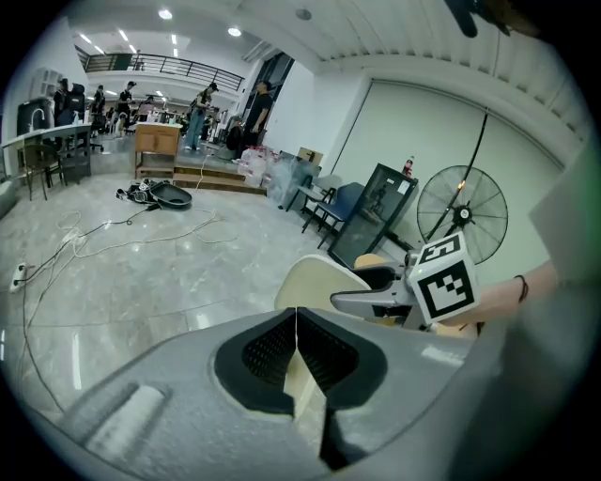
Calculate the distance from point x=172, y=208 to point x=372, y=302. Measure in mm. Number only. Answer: 1675
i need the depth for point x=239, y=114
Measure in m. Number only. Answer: 4.917
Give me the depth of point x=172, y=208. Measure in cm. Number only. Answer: 112.5
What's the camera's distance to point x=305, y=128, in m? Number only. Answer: 2.278
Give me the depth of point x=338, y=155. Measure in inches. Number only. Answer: 83.4
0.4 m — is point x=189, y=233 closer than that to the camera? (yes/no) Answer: no
